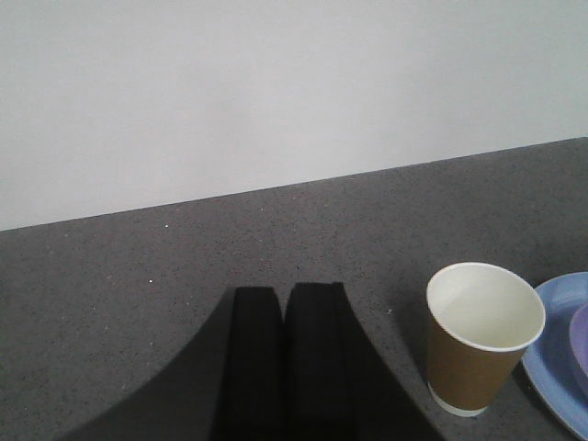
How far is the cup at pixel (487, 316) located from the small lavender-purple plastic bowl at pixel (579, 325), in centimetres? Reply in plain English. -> Straight-line distance, the cup at pixel (487, 316) to the small lavender-purple plastic bowl at pixel (579, 325): 10.0 cm.
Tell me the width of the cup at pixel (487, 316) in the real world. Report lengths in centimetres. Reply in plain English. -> The breadth of the cup at pixel (487, 316) is about 8.5 cm.
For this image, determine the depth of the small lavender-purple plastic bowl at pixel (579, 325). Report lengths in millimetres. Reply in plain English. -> Seen from the camera, the small lavender-purple plastic bowl at pixel (579, 325) lies at a depth of 431 mm.
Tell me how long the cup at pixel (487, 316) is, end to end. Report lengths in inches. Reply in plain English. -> The longest side of the cup at pixel (487, 316) is approximately 5.0 in.
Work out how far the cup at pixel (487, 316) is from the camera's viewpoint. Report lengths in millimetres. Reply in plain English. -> In camera coordinates, the cup at pixel (487, 316) has a depth of 409 mm.
